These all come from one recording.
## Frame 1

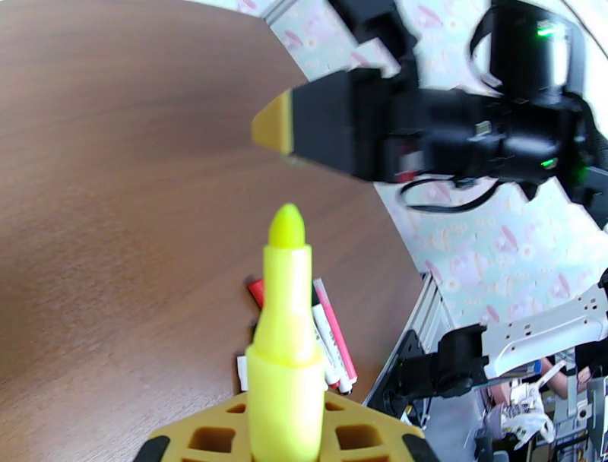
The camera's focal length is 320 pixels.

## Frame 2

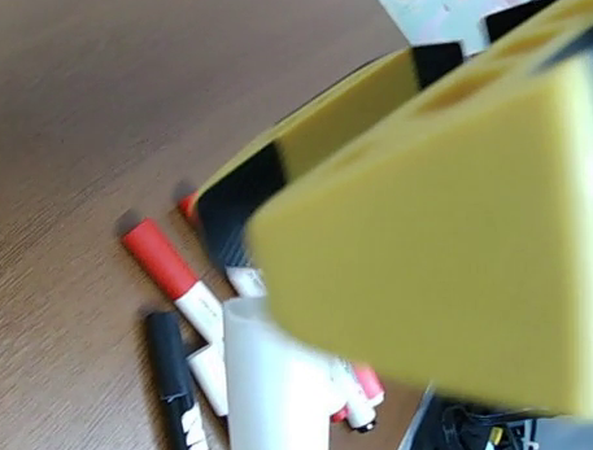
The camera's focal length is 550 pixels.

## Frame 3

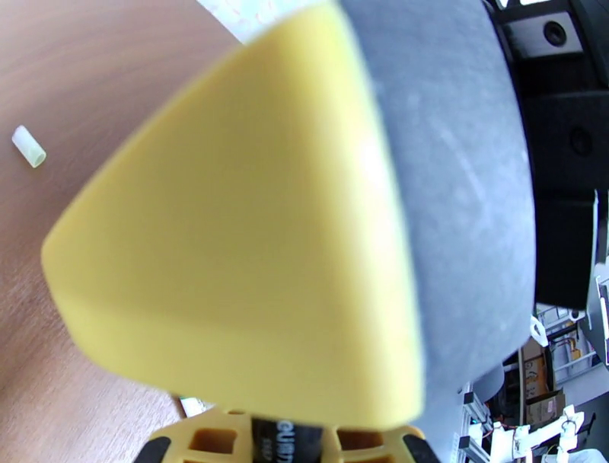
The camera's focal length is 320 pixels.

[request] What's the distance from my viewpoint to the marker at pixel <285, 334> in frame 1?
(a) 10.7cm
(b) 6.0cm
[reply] (b) 6.0cm
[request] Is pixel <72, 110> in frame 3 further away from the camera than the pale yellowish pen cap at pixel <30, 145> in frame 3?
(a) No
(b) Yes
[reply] (b) Yes
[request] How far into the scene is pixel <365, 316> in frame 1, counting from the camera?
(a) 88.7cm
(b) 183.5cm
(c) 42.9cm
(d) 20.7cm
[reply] (c) 42.9cm
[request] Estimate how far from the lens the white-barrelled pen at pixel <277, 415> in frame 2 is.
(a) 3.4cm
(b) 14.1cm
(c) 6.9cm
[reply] (c) 6.9cm
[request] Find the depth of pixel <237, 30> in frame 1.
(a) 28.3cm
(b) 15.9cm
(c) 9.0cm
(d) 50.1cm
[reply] (d) 50.1cm
